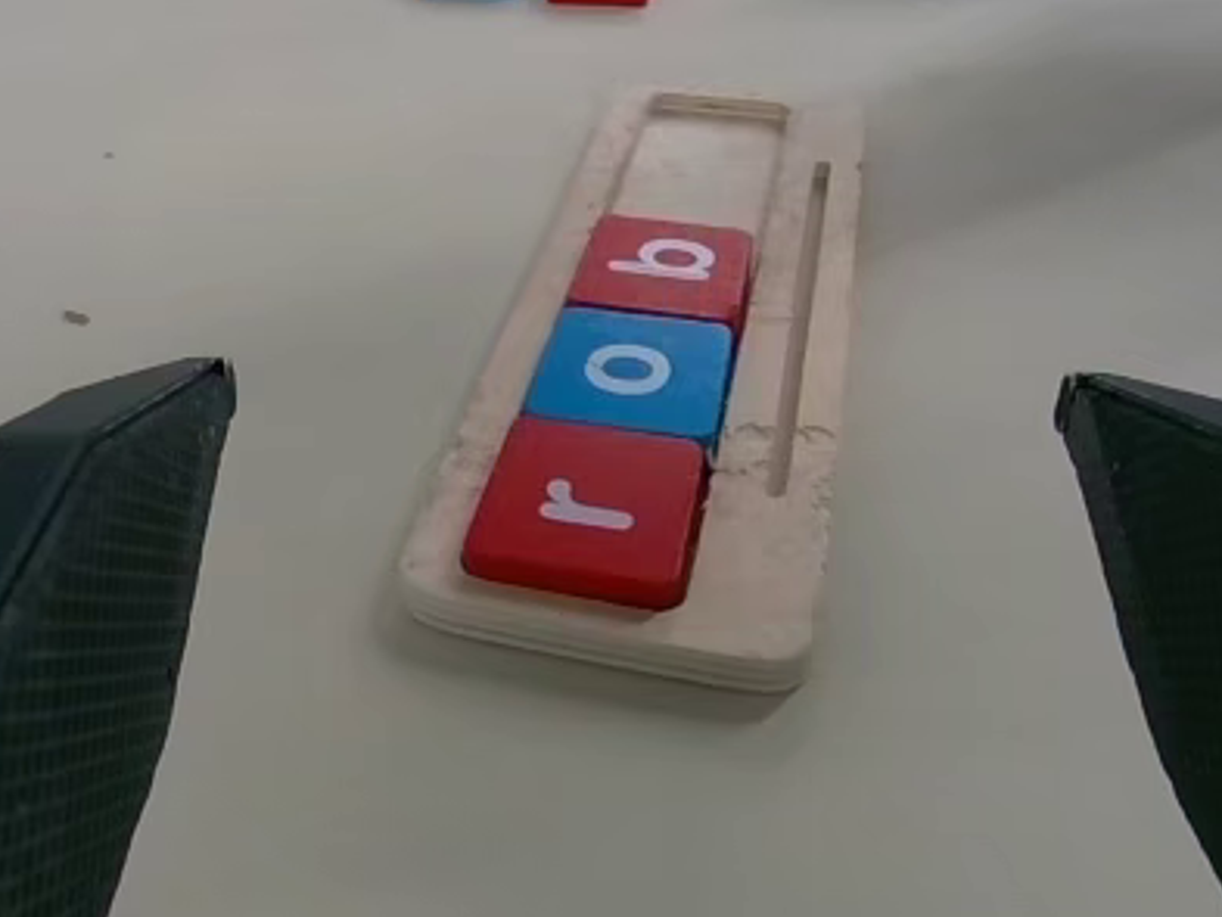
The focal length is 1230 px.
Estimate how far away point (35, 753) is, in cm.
6.6
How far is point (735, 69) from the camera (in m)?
0.339
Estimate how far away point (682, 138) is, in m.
0.301
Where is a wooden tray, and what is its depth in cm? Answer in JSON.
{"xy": [763, 551], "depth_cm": 18.8}
